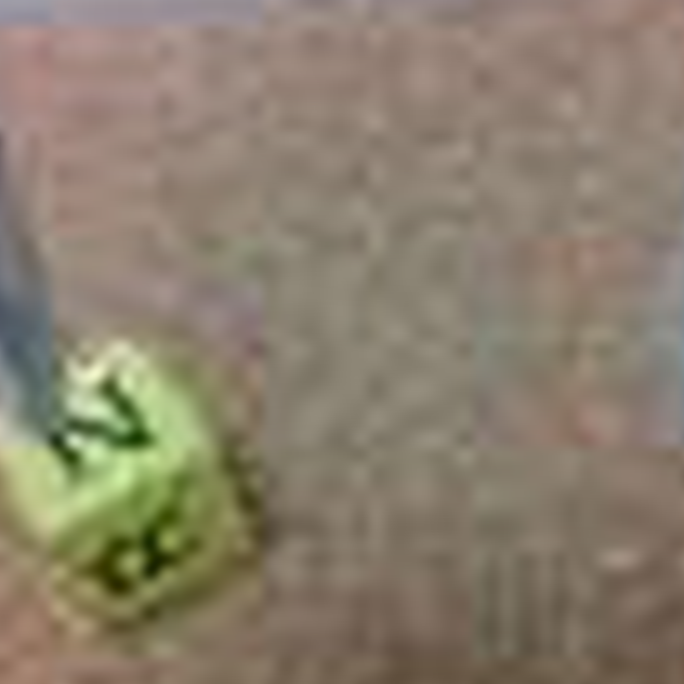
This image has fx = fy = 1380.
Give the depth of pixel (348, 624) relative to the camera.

Close to 257 millimeters.

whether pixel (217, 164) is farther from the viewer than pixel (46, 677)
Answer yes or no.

yes

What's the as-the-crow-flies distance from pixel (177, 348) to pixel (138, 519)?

I get 68 millimeters.

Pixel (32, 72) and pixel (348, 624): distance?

Straight line: 196 millimeters.

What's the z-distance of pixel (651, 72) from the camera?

It's about 339 millimeters away.

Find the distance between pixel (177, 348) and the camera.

About 309 millimeters from the camera.

